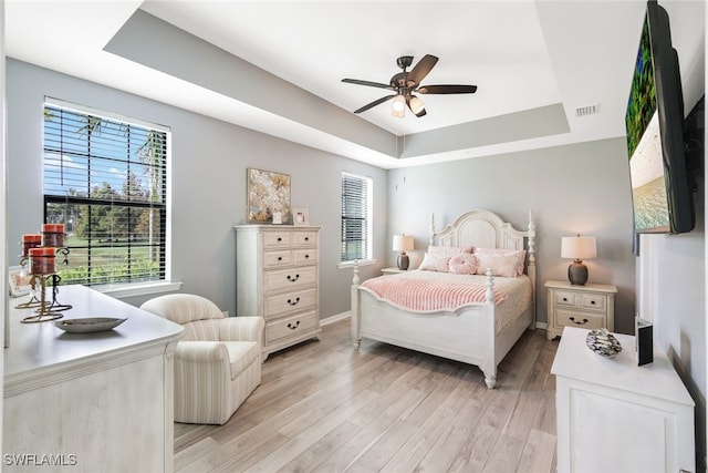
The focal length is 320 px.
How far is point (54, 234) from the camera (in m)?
1.459
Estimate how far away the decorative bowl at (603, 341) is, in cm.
156.6
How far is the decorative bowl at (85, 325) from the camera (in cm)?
114.5
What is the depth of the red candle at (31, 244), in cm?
152.2
